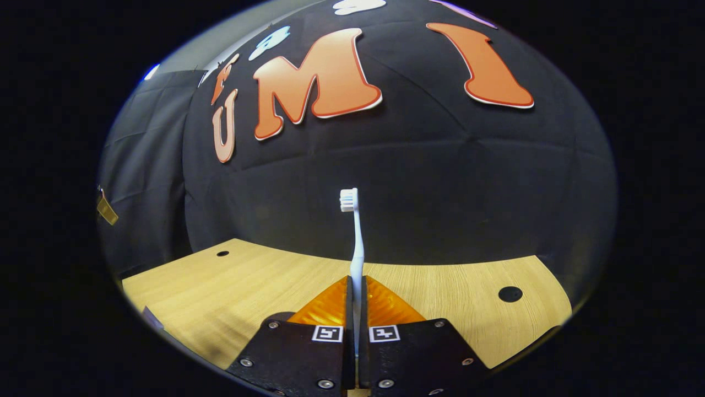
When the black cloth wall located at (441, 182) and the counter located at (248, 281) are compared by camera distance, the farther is the counter.
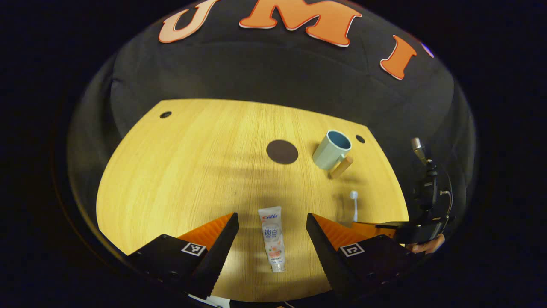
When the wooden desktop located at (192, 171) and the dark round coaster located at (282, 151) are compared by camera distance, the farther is the dark round coaster.
